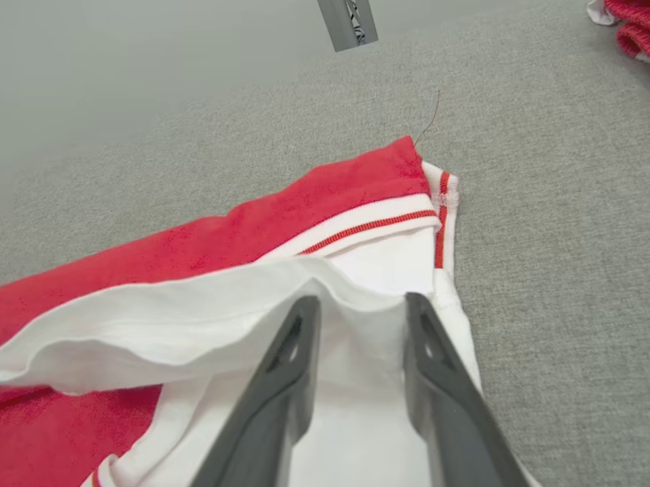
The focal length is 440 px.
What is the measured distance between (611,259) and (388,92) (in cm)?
17.8

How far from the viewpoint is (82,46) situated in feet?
2.33

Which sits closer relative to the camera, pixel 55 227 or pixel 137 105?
pixel 55 227

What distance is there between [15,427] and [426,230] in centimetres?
19.8

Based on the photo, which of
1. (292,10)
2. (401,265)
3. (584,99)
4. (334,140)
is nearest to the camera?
(401,265)

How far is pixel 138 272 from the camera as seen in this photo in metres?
0.20

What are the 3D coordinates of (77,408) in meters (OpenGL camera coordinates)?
(-0.105, -0.070, -0.189)

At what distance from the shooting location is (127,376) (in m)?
0.14

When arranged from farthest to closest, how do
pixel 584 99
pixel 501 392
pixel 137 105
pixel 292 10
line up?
pixel 137 105 > pixel 292 10 > pixel 584 99 > pixel 501 392

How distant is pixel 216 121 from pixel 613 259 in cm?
28.3

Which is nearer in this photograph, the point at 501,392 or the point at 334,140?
the point at 501,392

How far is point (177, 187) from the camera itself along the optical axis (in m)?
0.28

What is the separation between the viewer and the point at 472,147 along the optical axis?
0.22 metres

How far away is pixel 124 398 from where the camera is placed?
0.597 ft

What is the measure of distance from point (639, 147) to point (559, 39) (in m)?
0.12

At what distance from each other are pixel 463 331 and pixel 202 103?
0.32m

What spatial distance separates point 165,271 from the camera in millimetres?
198

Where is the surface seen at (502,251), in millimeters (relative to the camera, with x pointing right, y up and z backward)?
(71, -3, -171)

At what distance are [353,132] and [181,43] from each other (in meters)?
0.54

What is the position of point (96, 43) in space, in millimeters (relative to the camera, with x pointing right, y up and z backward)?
(-348, 306, -705)

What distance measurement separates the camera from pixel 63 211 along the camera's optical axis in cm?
32.1

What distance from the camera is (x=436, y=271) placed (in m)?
0.16

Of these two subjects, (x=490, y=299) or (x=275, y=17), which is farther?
(x=275, y=17)
